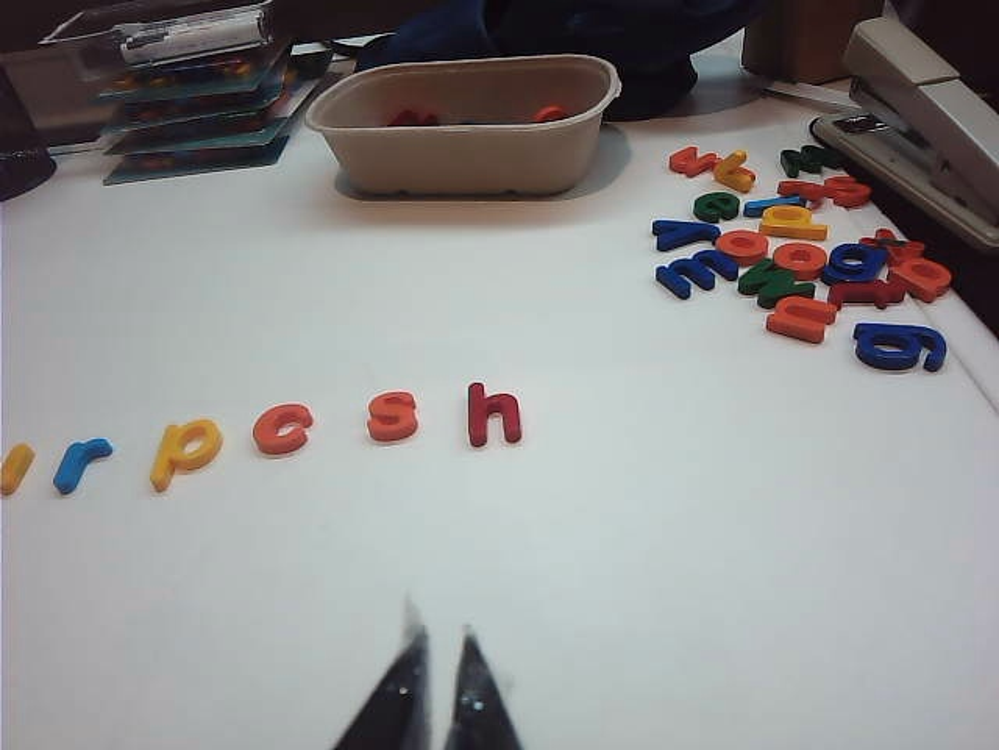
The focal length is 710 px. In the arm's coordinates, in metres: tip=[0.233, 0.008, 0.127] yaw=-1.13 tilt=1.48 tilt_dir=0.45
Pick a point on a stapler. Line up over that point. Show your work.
Stapler: at (924, 133)
Where the gripper would land: below the image
Error right in the image ~ 0.205 m
Error up in the image ~ 0.307 m
Image right, in the arm's axes = (cos(yaw), sin(yaw)) = (cos(-1.13), sin(-1.13)) = (0.427, -0.904)
Image up, in the arm's axes = (-sin(yaw), cos(yaw)) = (0.904, 0.427)
Move = error right * image right + error up * image up = 0.205 * (0.427, -0.904) + 0.307 * (0.904, 0.427) = (0.365, -0.054) m
Goal = tip + move = (0.233, 0.008) + (0.365, -0.054) = (0.598, -0.046) m
Distance to move = sqrt(0.365**2 + (-0.054)**2) = 0.369 m
Already lined up (within 0.02 m)? 0.369 >= 0.02, so no
